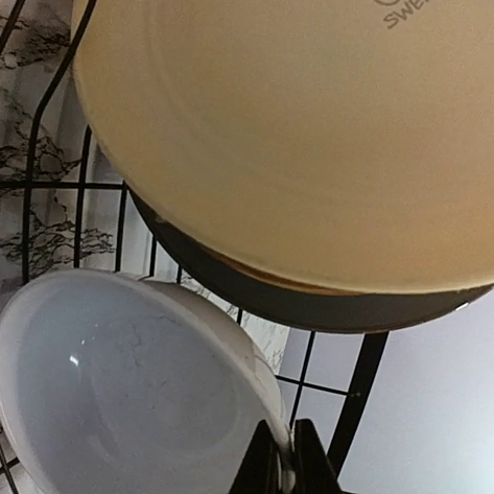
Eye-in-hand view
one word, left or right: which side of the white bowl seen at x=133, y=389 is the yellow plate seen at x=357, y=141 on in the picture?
right

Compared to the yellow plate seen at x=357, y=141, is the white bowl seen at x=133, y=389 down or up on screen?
down

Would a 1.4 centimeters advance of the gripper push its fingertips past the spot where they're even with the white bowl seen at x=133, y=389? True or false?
false

